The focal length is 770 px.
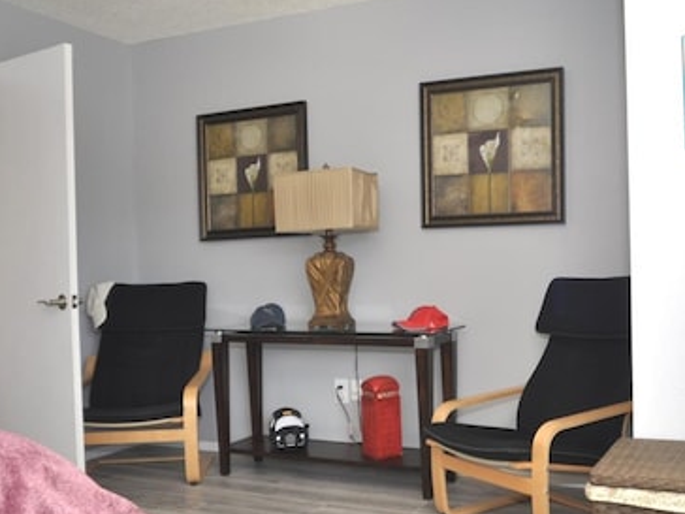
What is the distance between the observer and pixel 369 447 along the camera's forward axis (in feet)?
12.2

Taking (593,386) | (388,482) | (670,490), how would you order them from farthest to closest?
(388,482) → (593,386) → (670,490)

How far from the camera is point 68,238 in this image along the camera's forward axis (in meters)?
3.74

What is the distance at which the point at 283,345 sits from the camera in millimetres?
4379

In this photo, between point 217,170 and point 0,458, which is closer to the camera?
point 0,458

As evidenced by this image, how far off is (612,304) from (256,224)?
6.91 feet

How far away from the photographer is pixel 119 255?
484 cm

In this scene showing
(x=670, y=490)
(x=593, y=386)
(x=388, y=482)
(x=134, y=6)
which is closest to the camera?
(x=670, y=490)

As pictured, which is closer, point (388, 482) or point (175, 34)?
point (388, 482)

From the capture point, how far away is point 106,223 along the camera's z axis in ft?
15.6

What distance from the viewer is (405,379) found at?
13.0 feet

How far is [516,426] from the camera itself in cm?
331

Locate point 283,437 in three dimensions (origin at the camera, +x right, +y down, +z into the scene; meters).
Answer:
(-0.30, 0.93, 3.98)

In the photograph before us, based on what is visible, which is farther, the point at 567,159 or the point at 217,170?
the point at 217,170

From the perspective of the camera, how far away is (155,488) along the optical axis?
3.87m

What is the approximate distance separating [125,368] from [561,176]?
8.32 feet

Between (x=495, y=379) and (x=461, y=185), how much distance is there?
3.22ft

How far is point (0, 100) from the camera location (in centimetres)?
405

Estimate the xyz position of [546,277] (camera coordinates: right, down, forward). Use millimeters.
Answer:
(984, 99, 3627)

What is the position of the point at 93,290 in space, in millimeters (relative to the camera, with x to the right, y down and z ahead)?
(-1385, 198, 4519)

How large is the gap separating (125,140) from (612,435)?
344cm

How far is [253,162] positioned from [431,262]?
1239 millimetres

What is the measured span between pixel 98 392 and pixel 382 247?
1.74 metres
